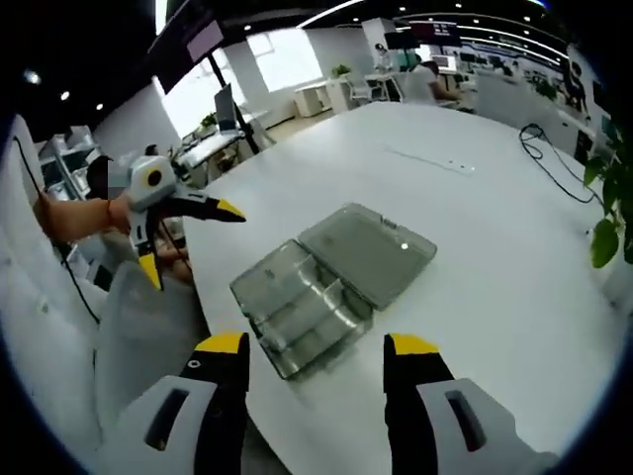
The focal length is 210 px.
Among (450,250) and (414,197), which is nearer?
(450,250)

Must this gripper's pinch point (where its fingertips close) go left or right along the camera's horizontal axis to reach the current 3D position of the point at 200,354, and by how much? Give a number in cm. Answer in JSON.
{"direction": "left", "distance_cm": 5.8}

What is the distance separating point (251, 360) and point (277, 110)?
5.301 metres

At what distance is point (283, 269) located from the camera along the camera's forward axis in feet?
0.964

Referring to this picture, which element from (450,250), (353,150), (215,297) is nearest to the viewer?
(450,250)

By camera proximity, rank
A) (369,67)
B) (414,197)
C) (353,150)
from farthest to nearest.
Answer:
(369,67)
(353,150)
(414,197)

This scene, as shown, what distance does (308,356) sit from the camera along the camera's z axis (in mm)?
215

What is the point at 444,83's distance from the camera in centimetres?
168.5

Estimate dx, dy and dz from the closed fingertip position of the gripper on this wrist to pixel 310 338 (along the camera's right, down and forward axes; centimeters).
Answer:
(-1.3, 5.4, 10.6)

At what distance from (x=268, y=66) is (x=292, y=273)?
5.437 meters

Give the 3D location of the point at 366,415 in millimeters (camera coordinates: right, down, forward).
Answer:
(50, 175, 153)

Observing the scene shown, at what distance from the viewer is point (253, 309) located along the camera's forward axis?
0.757 feet

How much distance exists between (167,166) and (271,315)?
249mm

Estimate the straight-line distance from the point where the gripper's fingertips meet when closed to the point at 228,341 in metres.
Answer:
0.061

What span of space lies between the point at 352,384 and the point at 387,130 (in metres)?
0.721

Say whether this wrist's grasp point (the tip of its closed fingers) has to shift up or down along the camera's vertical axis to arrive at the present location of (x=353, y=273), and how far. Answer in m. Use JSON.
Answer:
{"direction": "up", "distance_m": 0.024}

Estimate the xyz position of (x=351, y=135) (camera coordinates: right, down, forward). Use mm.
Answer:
(120, -372, 655)

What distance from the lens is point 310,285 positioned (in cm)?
28.5

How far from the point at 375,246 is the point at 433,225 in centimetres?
11.5

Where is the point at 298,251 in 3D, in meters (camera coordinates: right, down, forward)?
(-0.027, 0.014, 0.297)

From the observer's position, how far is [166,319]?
248 mm

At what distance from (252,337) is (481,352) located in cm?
28.5

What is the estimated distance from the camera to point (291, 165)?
1.953ft

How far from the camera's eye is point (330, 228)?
1.029 ft

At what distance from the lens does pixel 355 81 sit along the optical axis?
2734 millimetres

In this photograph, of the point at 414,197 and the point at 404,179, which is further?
the point at 404,179

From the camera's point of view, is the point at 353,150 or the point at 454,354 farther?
the point at 353,150
